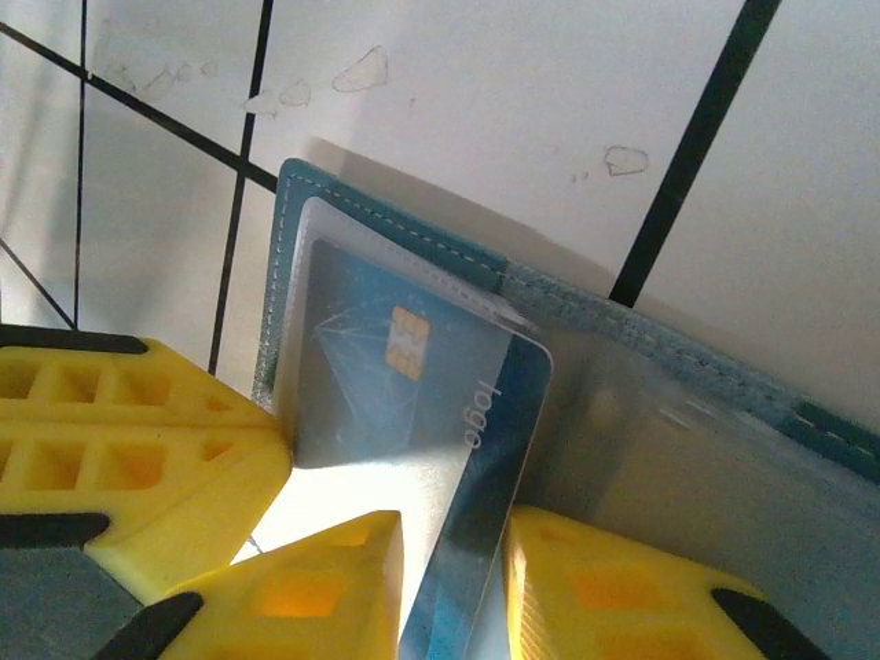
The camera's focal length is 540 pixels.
To bring the fingertips to the blue credit card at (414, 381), the gripper must move 0.6 centimetres to the left, 2.3 centimetres up and 1.3 centimetres forward.
The sideways correction needed to align the end effector with the card holder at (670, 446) is 3.1 centimetres to the right.
